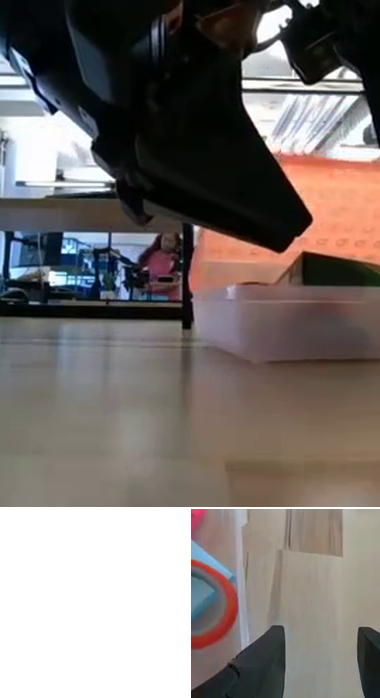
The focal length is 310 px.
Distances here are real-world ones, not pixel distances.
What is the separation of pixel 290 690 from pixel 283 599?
54mm

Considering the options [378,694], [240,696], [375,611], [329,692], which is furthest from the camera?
[375,611]

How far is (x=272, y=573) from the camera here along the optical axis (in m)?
0.20

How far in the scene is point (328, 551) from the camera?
205 millimetres

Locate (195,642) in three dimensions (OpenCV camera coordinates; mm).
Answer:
(-40, 17, 139)

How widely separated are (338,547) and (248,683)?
0.16 meters

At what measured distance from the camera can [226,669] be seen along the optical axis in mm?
73

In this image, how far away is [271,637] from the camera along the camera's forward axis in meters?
0.09

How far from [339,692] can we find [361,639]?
73 mm

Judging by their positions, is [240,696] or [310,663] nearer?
[240,696]

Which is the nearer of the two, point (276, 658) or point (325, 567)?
point (276, 658)

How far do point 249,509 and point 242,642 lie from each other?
0.10m

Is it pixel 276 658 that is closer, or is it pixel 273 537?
pixel 276 658

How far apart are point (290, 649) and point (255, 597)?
3.8 centimetres

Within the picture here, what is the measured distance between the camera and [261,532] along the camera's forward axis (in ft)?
0.68

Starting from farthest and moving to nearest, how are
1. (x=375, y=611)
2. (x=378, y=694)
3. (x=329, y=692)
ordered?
1. (x=375, y=611)
2. (x=329, y=692)
3. (x=378, y=694)

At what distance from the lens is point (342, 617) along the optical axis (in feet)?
0.61

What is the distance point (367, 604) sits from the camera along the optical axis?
19.0 cm

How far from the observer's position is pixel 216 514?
0.20 metres

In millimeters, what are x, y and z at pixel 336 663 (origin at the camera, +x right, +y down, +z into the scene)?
(29, 33, 173)

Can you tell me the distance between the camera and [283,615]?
18.3 centimetres

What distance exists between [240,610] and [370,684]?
10.6 centimetres

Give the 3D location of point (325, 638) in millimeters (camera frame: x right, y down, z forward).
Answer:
(23, 20, 178)
